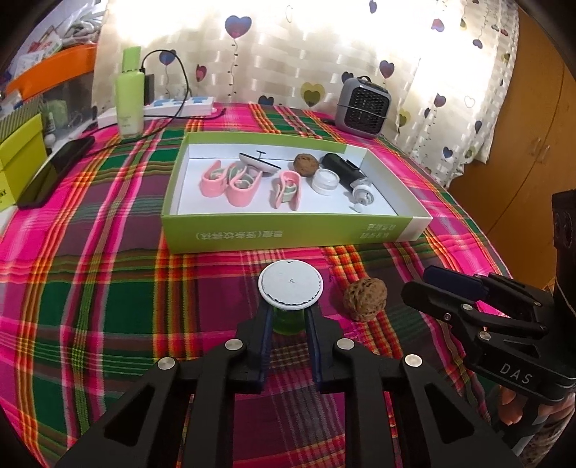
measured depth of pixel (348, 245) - 18.6 centimetres
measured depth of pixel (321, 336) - 8.3 centimetres
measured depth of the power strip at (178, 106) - 31.6 centimetres
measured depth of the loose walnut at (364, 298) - 12.7 centimetres
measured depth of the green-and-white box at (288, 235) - 15.5 centimetres
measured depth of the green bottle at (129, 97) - 20.8 centimetres
